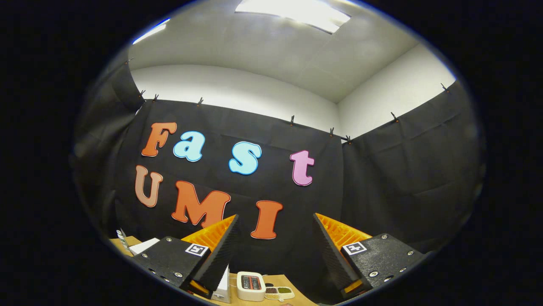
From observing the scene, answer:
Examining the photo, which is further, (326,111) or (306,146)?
(326,111)

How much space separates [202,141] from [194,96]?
4.438 feet

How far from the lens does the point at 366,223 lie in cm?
65.6

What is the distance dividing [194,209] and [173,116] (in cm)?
81.9

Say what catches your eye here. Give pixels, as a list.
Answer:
- worktop (279, 280)

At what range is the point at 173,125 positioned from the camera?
0.80m

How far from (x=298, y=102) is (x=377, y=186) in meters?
1.85

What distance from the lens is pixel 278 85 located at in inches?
82.53

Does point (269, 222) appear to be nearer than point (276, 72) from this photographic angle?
Yes

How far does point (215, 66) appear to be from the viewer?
191.3cm

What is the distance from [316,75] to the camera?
1.89 metres

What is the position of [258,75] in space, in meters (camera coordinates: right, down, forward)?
(-0.313, -1.723, 2.081)

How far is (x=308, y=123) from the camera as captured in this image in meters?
1.94

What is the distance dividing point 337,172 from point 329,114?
1.66 metres

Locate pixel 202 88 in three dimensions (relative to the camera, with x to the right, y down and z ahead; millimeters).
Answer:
(-1124, -1222, 1647)

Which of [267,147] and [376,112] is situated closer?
[267,147]

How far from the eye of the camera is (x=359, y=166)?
0.92 metres

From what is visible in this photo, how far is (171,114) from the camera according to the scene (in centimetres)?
83.1
